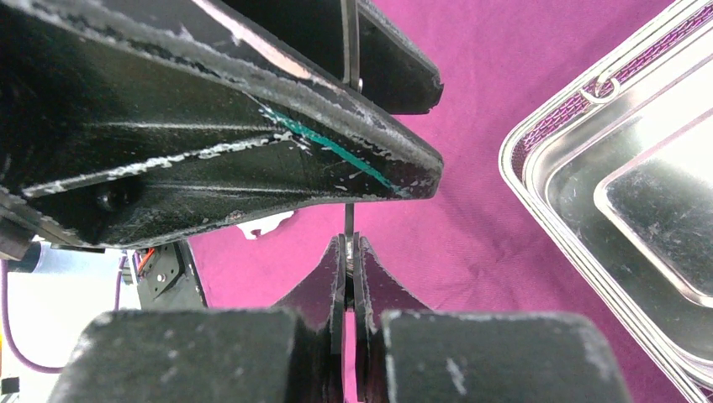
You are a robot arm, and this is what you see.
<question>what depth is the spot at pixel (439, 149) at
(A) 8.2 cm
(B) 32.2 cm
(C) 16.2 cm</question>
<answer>(B)</answer>
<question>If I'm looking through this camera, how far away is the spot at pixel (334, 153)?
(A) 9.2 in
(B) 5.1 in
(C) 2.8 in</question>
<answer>(C)</answer>
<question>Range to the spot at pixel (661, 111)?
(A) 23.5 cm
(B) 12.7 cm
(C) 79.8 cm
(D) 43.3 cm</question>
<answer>(A)</answer>
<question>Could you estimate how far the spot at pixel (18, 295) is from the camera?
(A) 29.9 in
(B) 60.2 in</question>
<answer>(A)</answer>
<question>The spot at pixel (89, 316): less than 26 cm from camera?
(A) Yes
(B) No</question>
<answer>(B)</answer>
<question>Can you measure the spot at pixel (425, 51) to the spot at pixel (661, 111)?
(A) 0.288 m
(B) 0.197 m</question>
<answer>(B)</answer>
